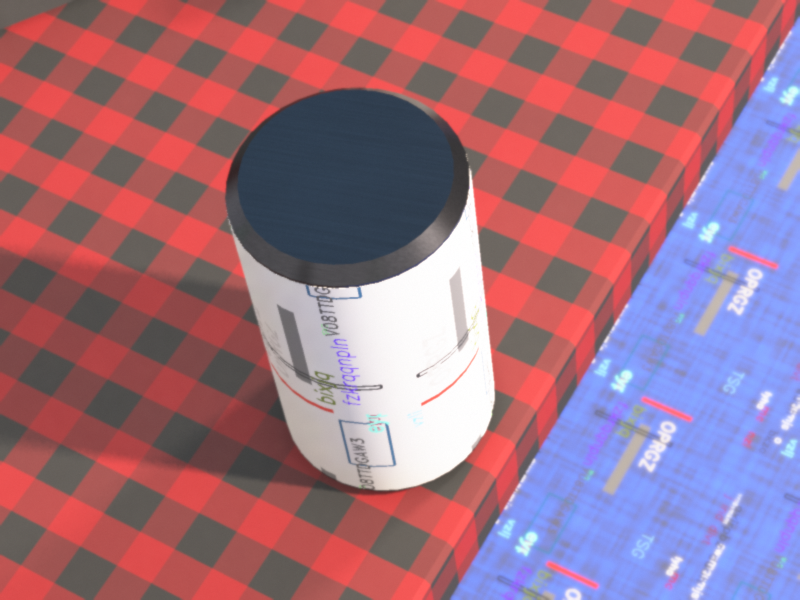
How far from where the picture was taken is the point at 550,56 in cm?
70.0

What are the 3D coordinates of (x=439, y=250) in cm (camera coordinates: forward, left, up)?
(51.8, -1.0, 1.3)

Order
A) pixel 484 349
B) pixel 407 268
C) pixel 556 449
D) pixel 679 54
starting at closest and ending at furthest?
1. pixel 407 268
2. pixel 484 349
3. pixel 679 54
4. pixel 556 449

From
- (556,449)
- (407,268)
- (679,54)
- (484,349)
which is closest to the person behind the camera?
(407,268)

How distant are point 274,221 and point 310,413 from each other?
80 mm

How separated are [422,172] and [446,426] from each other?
0.311 ft

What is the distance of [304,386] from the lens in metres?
0.566

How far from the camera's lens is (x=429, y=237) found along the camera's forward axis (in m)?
0.515

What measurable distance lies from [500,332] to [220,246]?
0.333 feet

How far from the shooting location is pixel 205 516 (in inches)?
24.13

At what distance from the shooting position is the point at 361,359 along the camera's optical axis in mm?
542

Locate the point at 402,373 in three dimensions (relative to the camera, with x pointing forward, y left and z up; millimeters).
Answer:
(552, -1, -20)

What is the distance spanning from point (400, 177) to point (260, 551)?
14.2cm

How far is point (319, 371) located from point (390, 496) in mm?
73

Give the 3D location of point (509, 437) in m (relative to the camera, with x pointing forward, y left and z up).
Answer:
(0.618, -0.034, -0.043)

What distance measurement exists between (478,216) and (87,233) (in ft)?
0.439

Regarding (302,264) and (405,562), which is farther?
(405,562)

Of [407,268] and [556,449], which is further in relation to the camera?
[556,449]

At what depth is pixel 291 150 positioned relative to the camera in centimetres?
53.3

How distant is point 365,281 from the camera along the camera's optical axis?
0.512 m

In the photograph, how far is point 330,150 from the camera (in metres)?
0.532

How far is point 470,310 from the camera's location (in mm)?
557

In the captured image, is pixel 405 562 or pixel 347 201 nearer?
pixel 347 201
